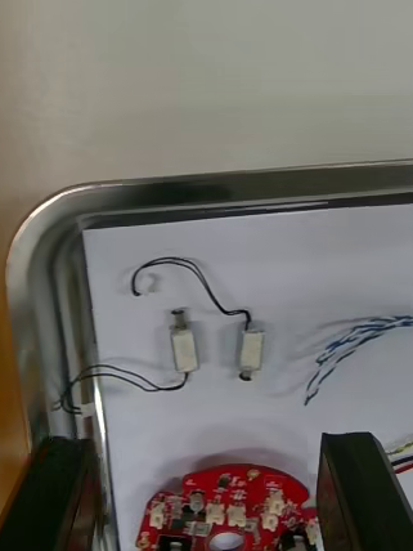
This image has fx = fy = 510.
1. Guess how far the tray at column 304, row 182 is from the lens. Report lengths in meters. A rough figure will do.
0.20 m
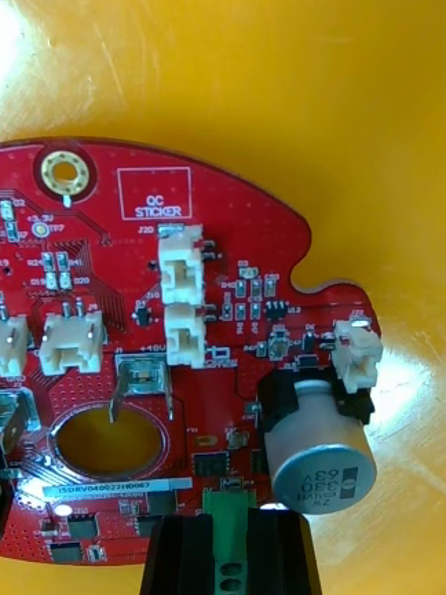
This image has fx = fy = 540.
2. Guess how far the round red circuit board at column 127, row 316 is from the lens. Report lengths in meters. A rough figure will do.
0.08 m
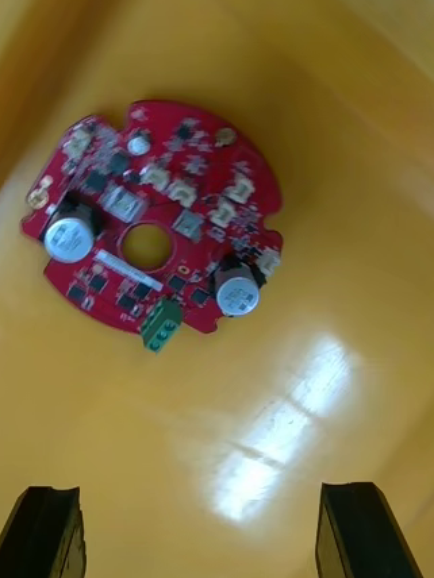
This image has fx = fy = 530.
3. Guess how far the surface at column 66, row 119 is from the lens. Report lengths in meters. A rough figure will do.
0.18 m
